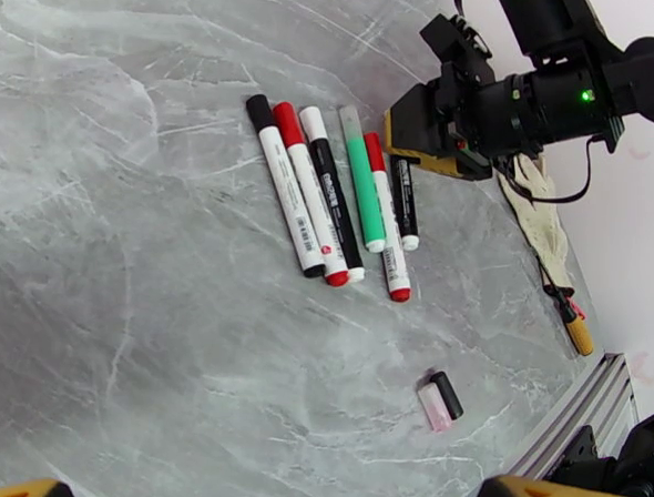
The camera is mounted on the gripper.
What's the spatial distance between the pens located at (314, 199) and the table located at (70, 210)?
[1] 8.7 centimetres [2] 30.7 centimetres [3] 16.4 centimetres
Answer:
[3] 16.4 centimetres
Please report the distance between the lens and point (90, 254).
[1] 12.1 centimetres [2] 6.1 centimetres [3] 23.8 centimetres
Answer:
[3] 23.8 centimetres
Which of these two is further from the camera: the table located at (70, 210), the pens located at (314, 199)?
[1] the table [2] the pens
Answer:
[2] the pens
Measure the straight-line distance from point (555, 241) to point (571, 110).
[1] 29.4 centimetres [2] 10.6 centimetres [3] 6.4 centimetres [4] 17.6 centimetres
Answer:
[1] 29.4 centimetres
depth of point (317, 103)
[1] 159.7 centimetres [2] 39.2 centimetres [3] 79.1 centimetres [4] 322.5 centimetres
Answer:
[2] 39.2 centimetres
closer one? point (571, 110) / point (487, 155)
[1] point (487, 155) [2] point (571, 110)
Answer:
[2] point (571, 110)
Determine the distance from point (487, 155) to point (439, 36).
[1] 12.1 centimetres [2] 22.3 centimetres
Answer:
[1] 12.1 centimetres
